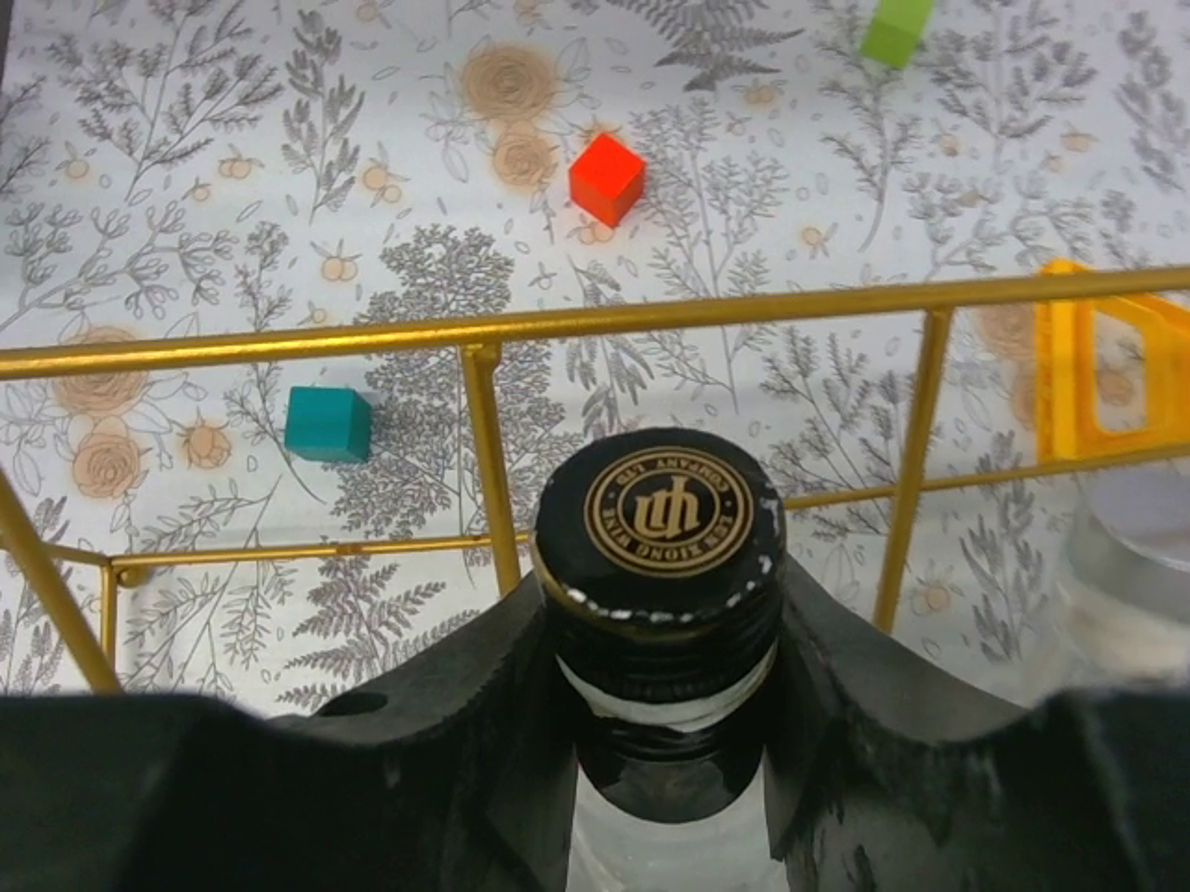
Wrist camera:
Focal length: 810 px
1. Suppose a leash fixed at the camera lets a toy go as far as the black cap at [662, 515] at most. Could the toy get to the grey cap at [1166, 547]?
no
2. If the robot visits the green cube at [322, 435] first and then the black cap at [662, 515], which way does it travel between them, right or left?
right
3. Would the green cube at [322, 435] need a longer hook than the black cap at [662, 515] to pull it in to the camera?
yes
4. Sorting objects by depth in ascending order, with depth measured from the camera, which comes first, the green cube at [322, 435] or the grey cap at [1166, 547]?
the grey cap
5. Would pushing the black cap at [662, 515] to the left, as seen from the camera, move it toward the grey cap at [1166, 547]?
no
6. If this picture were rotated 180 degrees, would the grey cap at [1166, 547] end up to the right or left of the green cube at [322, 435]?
left
